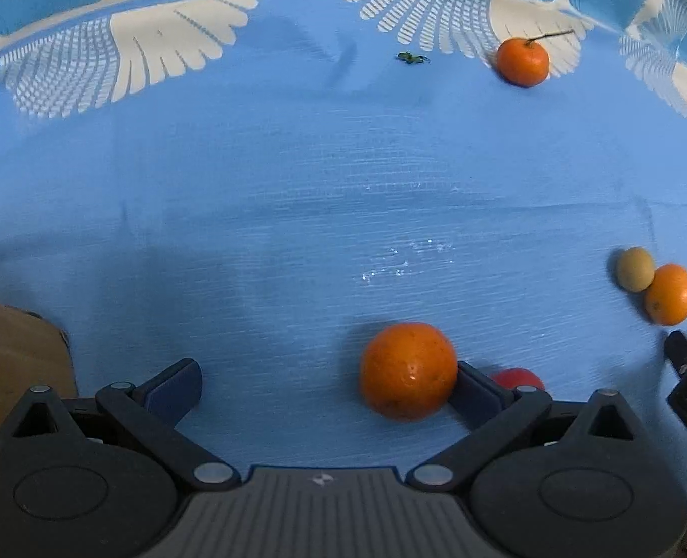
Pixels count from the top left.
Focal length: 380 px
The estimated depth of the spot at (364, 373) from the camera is 5 in.
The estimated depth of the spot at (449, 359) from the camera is 5 in.
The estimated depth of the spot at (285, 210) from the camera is 7 in.
